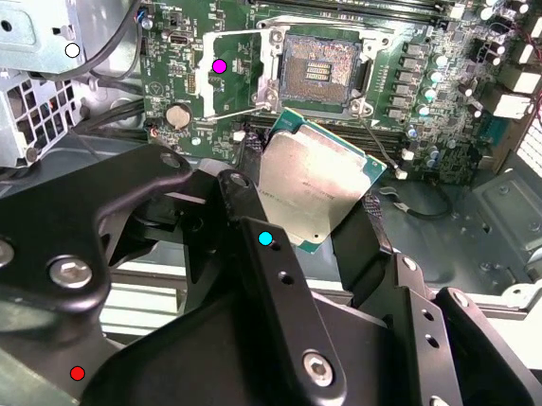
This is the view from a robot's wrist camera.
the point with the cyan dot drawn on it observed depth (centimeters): 8.9
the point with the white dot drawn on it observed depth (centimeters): 22.1
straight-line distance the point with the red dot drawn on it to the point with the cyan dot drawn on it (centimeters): 4.6
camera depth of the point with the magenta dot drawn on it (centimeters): 30.3
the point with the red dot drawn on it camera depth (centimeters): 6.0
